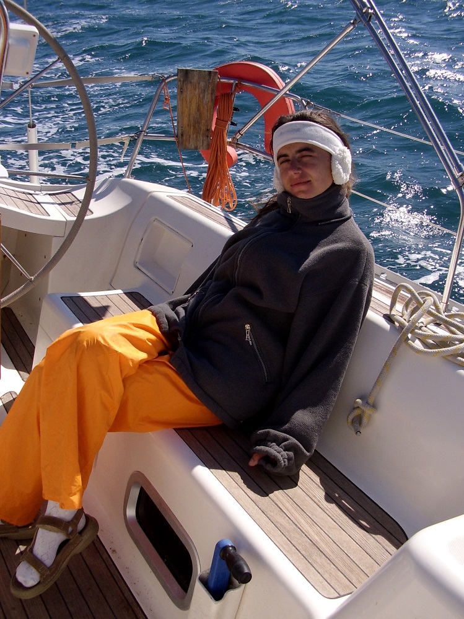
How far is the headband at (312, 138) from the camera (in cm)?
144.0
